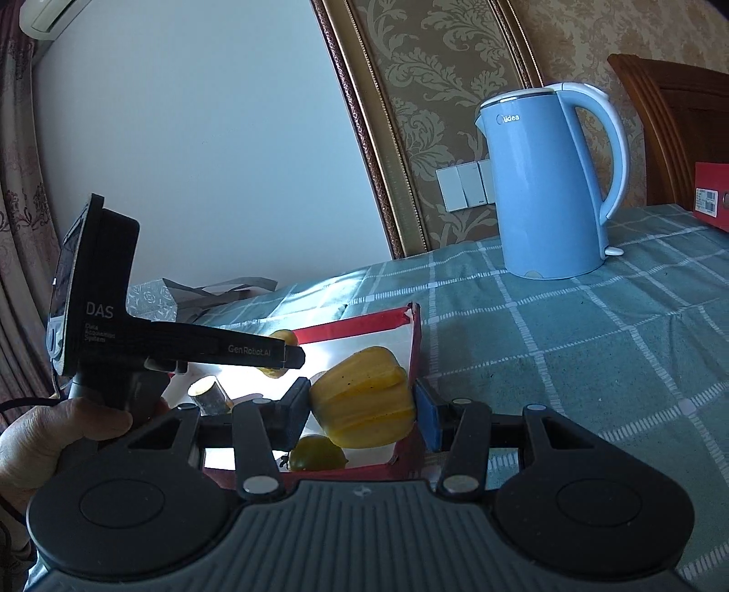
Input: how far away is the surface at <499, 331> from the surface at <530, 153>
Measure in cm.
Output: ~21 cm
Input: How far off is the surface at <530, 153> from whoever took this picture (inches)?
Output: ~13 in
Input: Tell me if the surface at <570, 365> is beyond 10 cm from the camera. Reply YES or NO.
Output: YES
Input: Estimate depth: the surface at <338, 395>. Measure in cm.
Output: ~13 cm
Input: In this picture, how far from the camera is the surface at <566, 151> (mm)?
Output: ~310 mm
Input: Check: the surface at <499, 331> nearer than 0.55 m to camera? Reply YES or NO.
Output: YES
